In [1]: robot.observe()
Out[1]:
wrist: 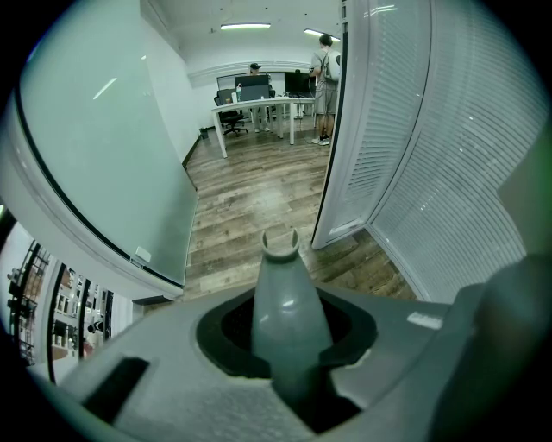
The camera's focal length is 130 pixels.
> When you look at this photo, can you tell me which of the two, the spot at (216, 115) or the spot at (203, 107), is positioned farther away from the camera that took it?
the spot at (203, 107)
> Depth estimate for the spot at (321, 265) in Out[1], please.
roughly 2.6ft
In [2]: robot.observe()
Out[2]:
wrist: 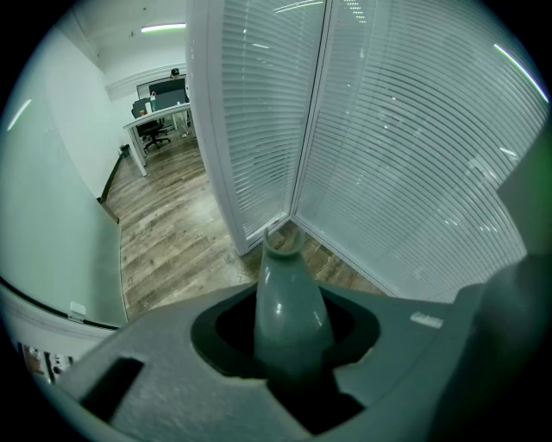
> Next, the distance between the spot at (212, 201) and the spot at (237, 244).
roughly 2.1ft
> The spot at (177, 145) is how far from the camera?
roughly 7.2ft
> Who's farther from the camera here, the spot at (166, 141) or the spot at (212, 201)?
the spot at (166, 141)
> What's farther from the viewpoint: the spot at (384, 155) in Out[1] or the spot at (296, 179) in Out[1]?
the spot at (296, 179) in Out[1]
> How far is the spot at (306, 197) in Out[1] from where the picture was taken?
roughly 4.0ft
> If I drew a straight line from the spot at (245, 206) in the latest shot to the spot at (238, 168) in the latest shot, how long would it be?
roughly 0.7ft
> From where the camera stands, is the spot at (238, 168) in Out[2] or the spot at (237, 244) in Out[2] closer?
the spot at (238, 168) in Out[2]
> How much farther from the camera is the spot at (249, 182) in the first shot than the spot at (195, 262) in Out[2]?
2.3ft
